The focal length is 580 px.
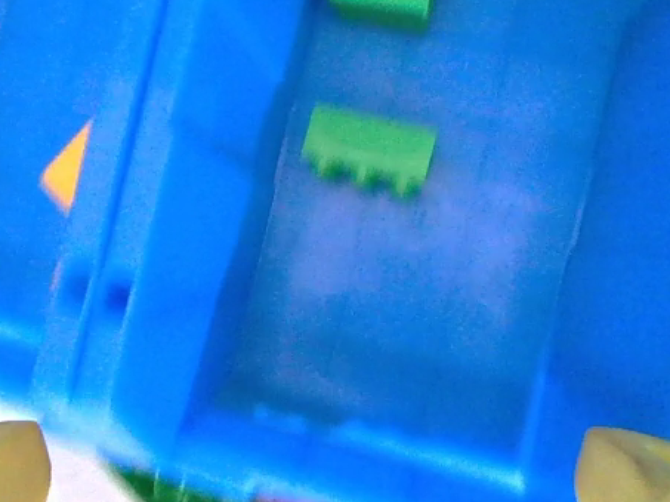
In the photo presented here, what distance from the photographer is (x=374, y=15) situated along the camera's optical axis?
0.769 feet

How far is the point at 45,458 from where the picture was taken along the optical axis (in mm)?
93

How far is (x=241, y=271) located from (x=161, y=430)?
6.9 cm

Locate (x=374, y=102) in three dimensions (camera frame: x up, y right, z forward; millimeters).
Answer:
(63, 17, 246)

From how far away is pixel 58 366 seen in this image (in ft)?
0.47

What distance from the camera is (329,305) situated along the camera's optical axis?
0.25m

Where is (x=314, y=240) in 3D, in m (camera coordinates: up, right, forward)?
(0.004, -0.009, 0.249)

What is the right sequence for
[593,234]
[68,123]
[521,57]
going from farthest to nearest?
[68,123]
[521,57]
[593,234]

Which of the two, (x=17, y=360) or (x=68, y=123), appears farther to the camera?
(x=68, y=123)

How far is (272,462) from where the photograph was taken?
202 millimetres

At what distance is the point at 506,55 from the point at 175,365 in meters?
0.18

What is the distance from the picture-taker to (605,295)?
0.20 metres

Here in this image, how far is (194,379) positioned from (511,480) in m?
0.13

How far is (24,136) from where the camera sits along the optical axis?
0.871 feet

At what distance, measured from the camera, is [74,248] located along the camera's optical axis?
5.72 inches

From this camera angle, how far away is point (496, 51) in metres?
0.24

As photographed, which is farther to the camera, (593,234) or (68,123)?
(68,123)

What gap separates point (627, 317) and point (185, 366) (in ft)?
0.45

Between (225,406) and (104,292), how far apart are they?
0.11 metres

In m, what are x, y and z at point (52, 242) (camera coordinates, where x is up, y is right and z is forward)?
(0.004, -0.131, 0.263)

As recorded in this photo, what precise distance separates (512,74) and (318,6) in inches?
3.38

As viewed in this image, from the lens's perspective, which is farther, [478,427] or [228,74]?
[478,427]

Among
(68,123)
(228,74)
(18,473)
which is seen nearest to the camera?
(18,473)
